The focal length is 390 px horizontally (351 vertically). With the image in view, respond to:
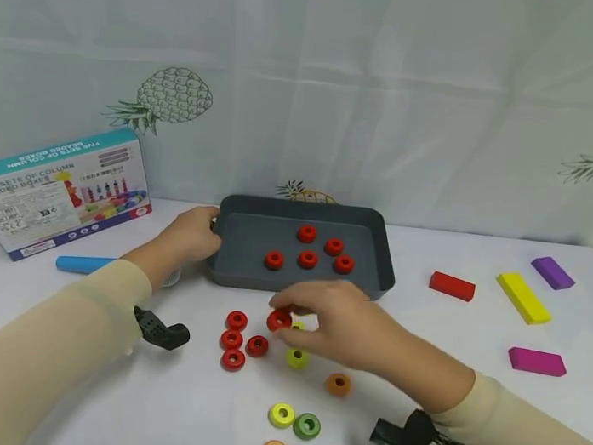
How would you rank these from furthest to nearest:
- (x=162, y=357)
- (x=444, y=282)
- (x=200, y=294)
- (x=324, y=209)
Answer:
(x=324, y=209)
(x=444, y=282)
(x=200, y=294)
(x=162, y=357)

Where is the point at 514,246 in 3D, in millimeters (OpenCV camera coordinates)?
(360, 47, 681)

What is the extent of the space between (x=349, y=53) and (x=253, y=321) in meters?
0.370

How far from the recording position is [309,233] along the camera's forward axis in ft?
2.074

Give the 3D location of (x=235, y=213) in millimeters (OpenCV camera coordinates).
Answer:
(-103, -17, 646)

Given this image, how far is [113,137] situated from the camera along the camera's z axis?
1.689 feet

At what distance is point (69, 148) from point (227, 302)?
1.009 ft

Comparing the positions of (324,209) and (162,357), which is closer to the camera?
(162,357)

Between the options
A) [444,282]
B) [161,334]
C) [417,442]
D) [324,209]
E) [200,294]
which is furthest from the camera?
[324,209]

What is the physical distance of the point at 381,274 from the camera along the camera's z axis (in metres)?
0.606

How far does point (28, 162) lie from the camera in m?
0.456

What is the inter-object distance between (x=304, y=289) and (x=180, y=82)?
317 millimetres

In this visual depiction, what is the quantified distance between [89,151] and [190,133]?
5.44 inches

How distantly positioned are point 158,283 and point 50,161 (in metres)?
0.230

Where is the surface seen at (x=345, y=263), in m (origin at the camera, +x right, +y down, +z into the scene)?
(0.073, 0.069, 0.592)

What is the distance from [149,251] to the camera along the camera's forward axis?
1.364 ft

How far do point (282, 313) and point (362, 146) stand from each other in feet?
0.913

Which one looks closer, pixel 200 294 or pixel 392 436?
pixel 392 436

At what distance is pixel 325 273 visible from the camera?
1.966 ft

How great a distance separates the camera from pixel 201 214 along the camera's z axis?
509mm

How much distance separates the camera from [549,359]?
529 mm

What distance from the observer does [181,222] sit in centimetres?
48.0
